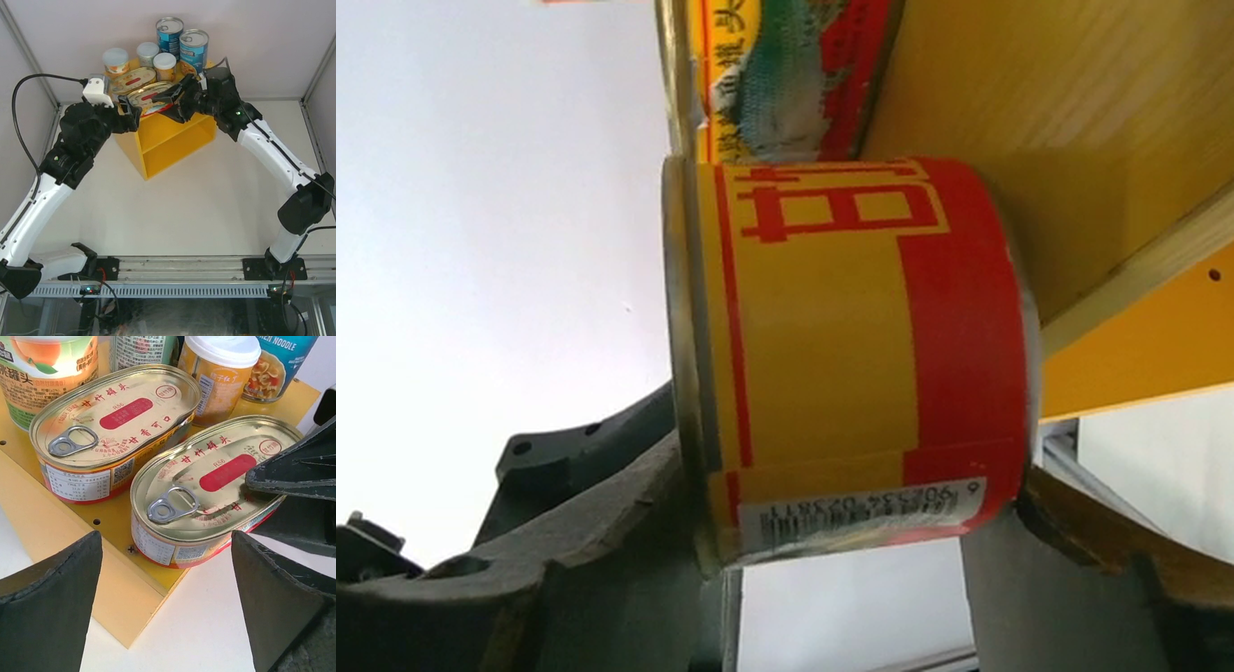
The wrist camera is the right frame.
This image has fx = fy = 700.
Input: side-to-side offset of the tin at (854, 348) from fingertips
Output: 0.3 cm right
